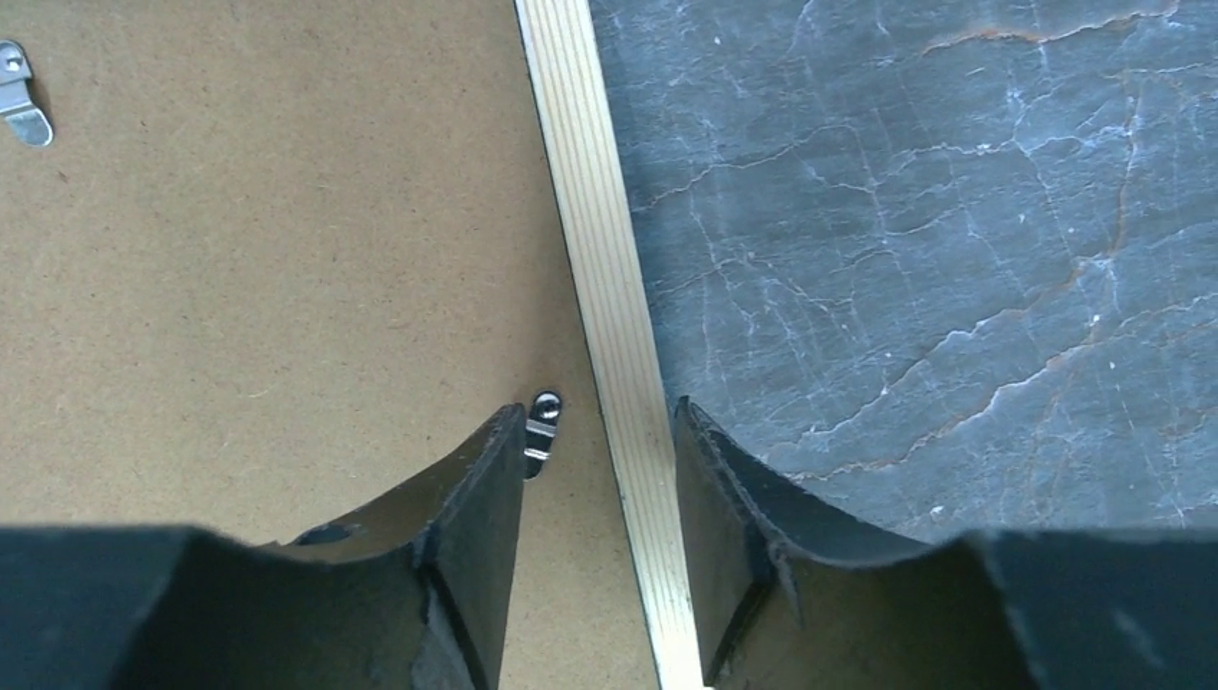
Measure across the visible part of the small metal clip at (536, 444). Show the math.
Real size ≈ 2.3 cm
Endpoints: (530, 477), (548, 391)
Size in pixels = sqrt((548 - 530)^2 + (477 - 391)^2) = 88 px
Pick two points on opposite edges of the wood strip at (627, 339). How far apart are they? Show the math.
Real size ≈ 1.6 cm
Endpoints: (588, 348), (652, 335)
Size in pixels = sqrt((652 - 588)^2 + (348 - 335)^2) = 65 px
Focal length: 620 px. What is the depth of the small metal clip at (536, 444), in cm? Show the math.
Depth = focal length * real size / size in pixels = 620 * 2.3 / 88 = 16.2 cm
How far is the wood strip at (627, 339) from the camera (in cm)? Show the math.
Depth = focal length * real size / size in pixels = 620 * 1.6 / 65 = 15.3 cm
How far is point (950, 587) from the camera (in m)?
0.03
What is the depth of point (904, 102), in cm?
16.0
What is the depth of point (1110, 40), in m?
0.16
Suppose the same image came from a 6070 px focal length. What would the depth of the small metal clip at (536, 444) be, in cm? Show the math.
Depth = focal length * real size / size in pixels = 6070 * 2.3 / 88 = 158.6 cm
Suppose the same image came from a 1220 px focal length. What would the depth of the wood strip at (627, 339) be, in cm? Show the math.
Depth = focal length * real size / size in pixels = 1220 * 1.6 / 65 = 30.0 cm
